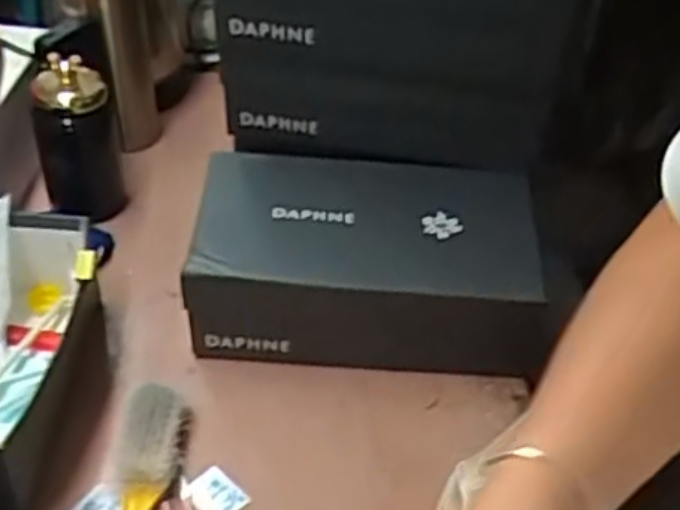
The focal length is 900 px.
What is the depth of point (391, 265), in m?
0.762
